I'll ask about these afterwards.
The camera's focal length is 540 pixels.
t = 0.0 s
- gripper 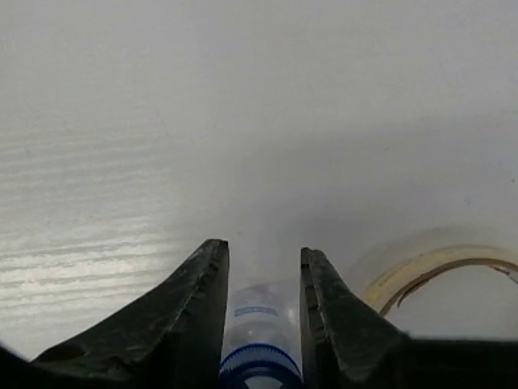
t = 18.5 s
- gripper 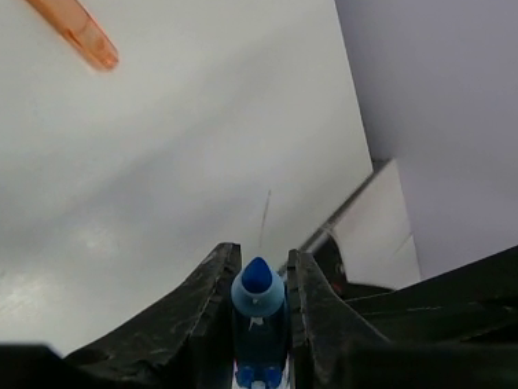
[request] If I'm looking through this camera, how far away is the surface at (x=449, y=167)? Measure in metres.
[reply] 0.732 m or so.
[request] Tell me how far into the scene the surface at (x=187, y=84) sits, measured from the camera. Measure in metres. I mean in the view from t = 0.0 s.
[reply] Around 0.234 m.
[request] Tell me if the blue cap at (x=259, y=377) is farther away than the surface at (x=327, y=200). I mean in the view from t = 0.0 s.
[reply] No.
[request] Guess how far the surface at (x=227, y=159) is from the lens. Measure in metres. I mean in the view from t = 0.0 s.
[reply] Around 0.233 m.
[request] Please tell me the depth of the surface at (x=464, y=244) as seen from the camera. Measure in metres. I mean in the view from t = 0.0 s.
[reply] About 0.238 m.
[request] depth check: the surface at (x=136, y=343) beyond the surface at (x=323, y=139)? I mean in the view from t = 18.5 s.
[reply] No.
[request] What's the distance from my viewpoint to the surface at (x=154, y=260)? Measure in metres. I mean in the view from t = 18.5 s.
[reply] Approximately 0.464 m.
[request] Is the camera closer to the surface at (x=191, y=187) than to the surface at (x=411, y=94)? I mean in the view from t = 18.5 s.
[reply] Yes.
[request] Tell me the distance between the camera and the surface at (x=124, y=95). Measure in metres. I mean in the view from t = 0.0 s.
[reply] Somewhere near 0.232 m.
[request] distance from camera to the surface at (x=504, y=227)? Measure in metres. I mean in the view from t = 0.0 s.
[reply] Approximately 0.240 m.
